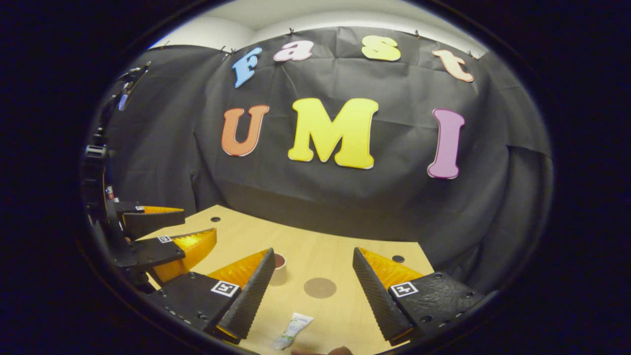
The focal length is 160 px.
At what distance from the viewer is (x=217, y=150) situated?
0.710m

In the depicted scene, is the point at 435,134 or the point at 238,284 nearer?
the point at 238,284

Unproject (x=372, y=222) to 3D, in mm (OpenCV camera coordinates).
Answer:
(197, 166, 520)

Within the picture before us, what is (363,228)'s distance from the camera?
21.11 inches

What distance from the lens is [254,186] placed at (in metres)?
0.651

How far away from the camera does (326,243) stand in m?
0.667

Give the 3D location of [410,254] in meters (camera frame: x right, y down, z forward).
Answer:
(0.399, 0.353, 0.516)

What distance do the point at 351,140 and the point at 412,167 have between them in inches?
9.04

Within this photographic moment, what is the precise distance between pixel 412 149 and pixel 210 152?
940 millimetres

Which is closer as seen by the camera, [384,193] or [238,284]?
[238,284]

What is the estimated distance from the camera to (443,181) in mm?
414

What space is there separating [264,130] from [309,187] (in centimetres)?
33.8

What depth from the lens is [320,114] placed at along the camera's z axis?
533 millimetres

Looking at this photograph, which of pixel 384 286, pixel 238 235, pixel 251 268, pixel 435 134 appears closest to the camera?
pixel 384 286

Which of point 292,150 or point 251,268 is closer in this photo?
point 251,268

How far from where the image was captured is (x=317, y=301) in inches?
13.58

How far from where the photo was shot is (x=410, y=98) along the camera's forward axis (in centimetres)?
43.1

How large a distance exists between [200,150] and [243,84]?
1.626 ft

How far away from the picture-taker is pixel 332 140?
1.730 ft

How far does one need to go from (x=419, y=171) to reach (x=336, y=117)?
1.170 ft

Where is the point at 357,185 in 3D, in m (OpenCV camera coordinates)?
(0.133, 0.014, 0.511)

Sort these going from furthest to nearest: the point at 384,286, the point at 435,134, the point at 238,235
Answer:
the point at 238,235, the point at 435,134, the point at 384,286

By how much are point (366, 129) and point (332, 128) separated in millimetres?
120
